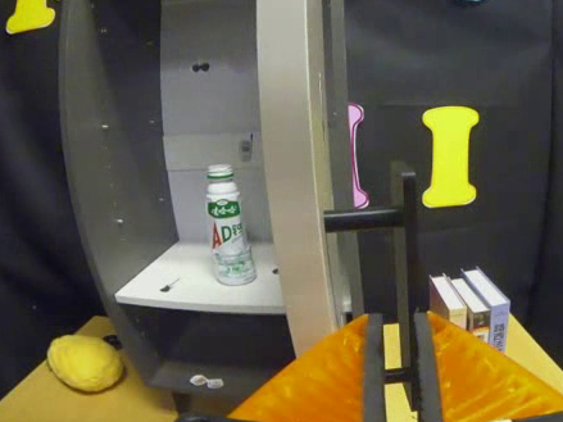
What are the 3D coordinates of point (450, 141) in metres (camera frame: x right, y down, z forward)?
(0.430, -0.194, 0.965)

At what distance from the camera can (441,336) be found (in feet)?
0.406

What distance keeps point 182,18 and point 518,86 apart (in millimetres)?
869

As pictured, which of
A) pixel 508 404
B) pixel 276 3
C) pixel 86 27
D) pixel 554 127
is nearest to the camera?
pixel 508 404

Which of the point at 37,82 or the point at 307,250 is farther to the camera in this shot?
the point at 37,82

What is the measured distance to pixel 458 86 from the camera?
91.8cm

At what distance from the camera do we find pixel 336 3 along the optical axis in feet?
1.260

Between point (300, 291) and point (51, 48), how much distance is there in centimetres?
94.0

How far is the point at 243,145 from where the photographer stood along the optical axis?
2.002ft

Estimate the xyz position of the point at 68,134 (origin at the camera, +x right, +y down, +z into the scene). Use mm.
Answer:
(-249, -82, 420)

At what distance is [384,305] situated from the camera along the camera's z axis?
1.133 metres

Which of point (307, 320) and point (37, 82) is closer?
point (307, 320)

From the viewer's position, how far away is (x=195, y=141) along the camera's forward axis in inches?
24.47

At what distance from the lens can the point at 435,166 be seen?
98.8cm

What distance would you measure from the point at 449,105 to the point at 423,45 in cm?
18.9

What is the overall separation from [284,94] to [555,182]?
1137 mm

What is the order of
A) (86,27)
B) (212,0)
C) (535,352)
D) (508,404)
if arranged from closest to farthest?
1. (508,404)
2. (86,27)
3. (212,0)
4. (535,352)

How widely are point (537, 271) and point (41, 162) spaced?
1.404 meters

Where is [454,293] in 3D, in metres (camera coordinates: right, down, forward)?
(0.294, 0.176, 0.671)

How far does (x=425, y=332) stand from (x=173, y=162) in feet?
1.883

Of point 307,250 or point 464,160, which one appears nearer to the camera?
point 307,250

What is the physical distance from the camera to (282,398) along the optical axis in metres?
0.099

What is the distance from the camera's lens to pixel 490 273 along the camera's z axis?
3.564ft
